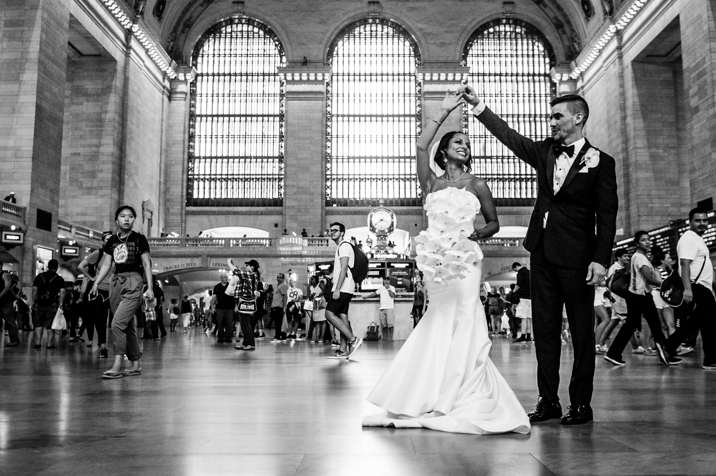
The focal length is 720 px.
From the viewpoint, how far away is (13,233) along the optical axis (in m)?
19.2

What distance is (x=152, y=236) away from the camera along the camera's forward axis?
1248 inches

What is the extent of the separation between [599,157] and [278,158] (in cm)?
3188

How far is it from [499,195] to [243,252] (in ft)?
42.2

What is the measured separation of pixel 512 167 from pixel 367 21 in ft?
33.2

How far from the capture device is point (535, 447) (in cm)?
285

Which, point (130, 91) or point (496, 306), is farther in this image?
point (130, 91)

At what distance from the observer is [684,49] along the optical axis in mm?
21499

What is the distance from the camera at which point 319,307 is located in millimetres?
14704

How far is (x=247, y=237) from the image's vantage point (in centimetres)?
3050

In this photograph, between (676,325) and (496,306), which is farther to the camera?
(496,306)

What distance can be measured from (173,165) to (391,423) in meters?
32.2

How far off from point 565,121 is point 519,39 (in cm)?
3337

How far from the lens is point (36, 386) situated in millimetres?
5308

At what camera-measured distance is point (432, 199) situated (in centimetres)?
403

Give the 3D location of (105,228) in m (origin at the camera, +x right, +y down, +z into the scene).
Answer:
(-9.14, -0.33, 26.18)

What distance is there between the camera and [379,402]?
11.7 feet

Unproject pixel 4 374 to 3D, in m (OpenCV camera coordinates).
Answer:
(-3.07, 1.19, 6.31)

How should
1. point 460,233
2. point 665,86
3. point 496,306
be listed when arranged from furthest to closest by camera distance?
1. point 665,86
2. point 496,306
3. point 460,233

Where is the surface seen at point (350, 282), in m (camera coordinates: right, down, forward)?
(-0.09, 0.57, 9.12)

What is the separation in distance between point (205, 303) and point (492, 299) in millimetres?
10246

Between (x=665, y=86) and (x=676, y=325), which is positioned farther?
(x=665, y=86)

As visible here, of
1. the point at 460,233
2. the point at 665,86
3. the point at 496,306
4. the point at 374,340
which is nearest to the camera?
the point at 460,233
